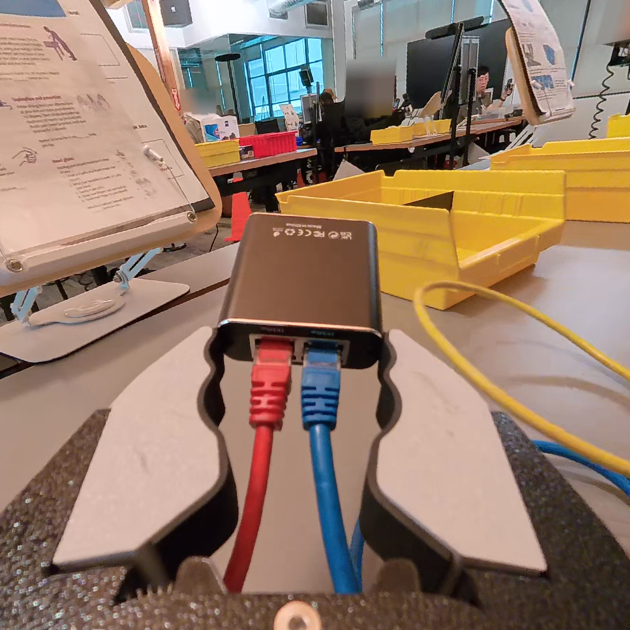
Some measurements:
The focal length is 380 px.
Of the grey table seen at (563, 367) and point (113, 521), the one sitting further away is the grey table seen at (563, 367).
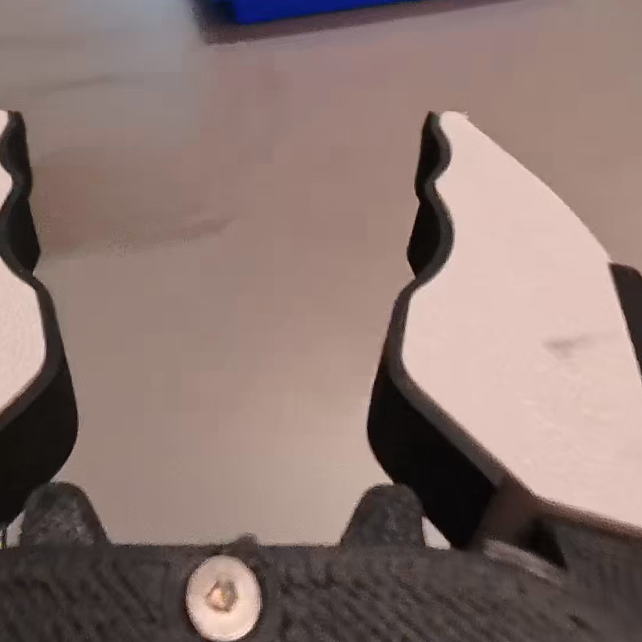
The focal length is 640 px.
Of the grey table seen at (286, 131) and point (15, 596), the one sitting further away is the grey table seen at (286, 131).
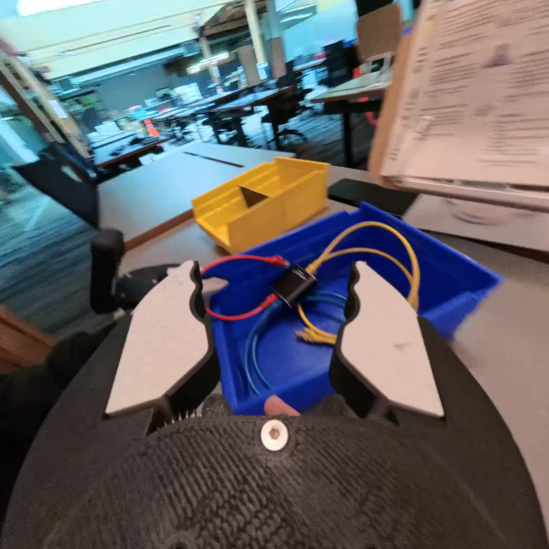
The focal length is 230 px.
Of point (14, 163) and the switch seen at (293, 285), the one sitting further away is point (14, 163).
